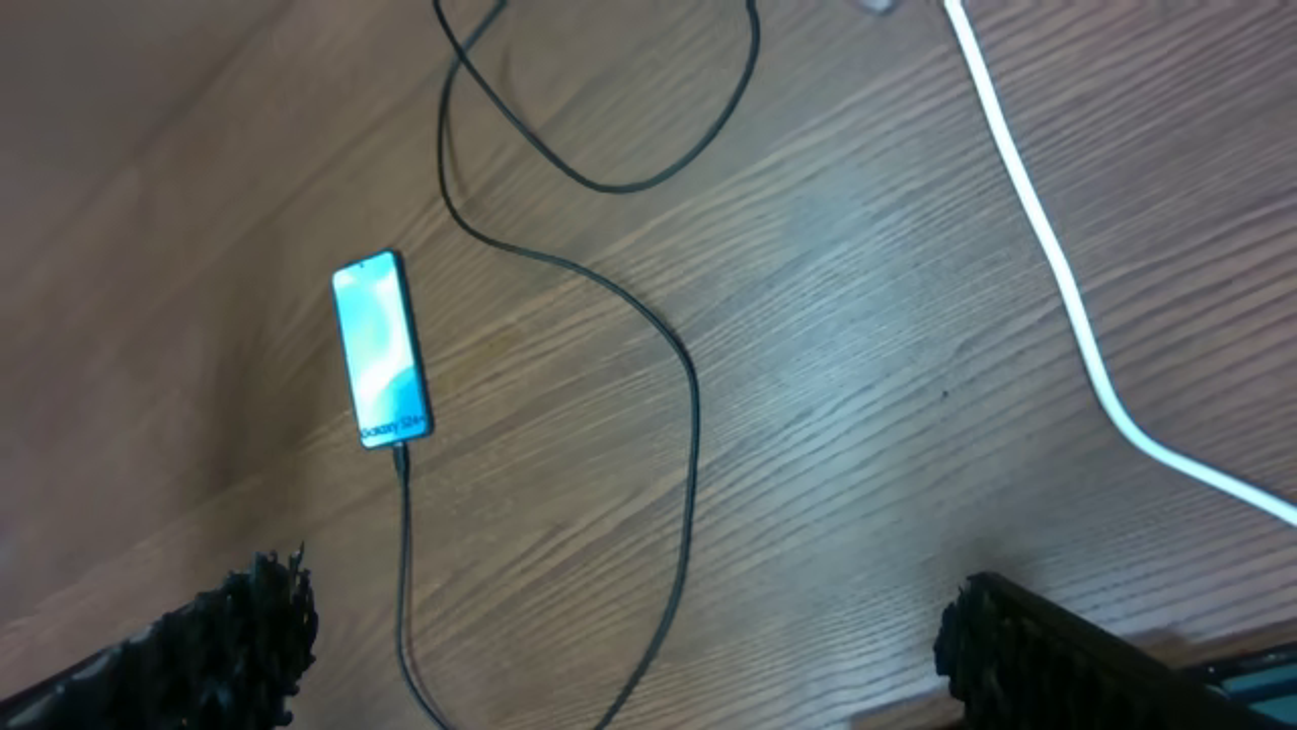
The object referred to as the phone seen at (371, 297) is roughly 6.1 inches long.
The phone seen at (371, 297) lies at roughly 21.7 inches from the camera.
